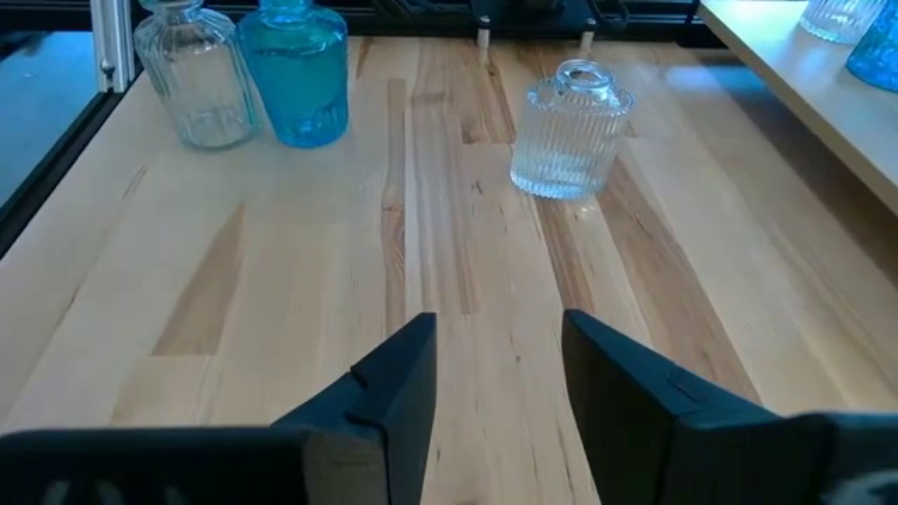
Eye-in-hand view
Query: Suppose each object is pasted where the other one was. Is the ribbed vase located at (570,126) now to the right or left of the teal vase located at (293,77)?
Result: Left
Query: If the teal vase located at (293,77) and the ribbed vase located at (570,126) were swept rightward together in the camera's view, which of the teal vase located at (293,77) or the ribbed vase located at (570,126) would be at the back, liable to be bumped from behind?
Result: The teal vase
